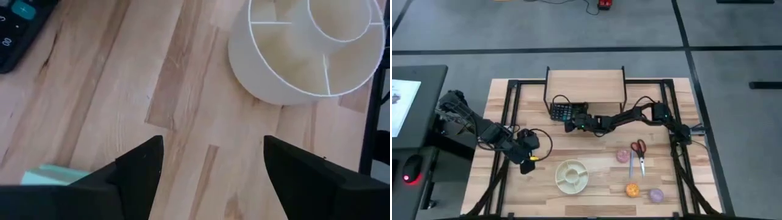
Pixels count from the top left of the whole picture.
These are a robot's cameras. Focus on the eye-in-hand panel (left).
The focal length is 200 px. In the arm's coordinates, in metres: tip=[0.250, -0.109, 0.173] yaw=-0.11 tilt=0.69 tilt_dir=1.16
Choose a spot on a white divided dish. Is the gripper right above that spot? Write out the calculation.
White divided dish: pixel (311, 49)
Spot straight below the gripper: (176, 162)
Offset right in the image: about 0.110 m
Offset up in the image: about 0.099 m
Image right, in the arm's axes = (cos(yaw), sin(yaw)) = (cos(-0.11), sin(-0.11)) = (0.994, -0.110)
Image up, in the arm's axes = (-sin(yaw), cos(yaw)) = (0.110, 0.994)
Move = offset right * image right + offset up * image up = 0.110 * (0.994, -0.110) + 0.099 * (0.110, 0.994) = (0.120, 0.086) m
New position = tip + move = (0.250, -0.109) + (0.120, 0.086) = (0.370, -0.023) m
Distance to move = sqrt(0.120^2 + 0.086^2) = 0.148 m
Lined up (within 0.02 m)? 0.148 >= 0.02, so no
